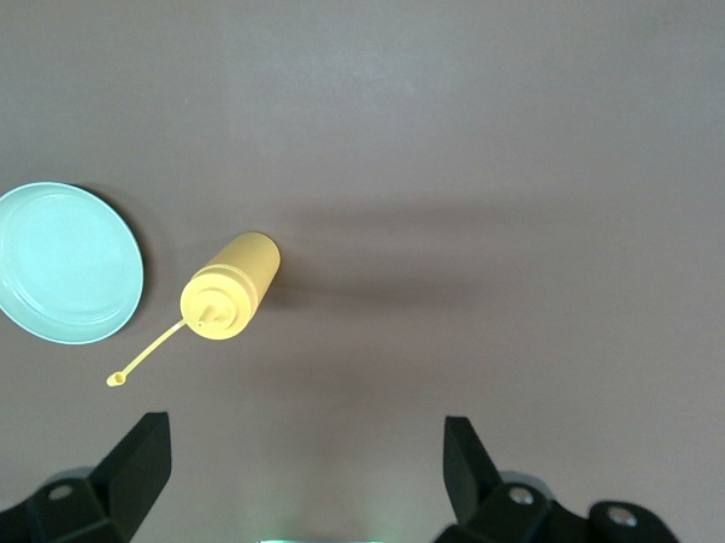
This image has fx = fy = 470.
sideways alignment to the yellow squeeze bottle near 220,299 ... Left: 8.8 cm
tool tip to the yellow squeeze bottle near 220,299 along axis ... 22.5 cm
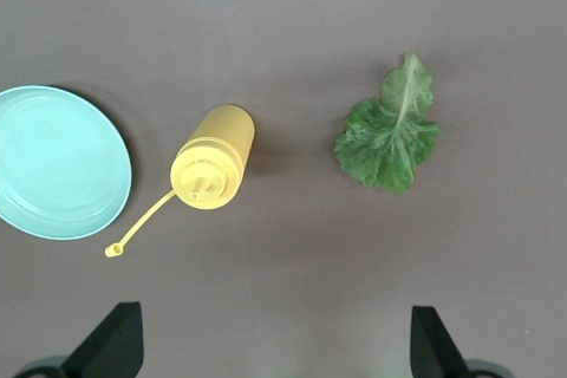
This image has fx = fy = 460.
sideways alignment to the green lettuce leaf ... Right: 10.5 cm
tool tip to the green lettuce leaf along axis ... 39.5 cm
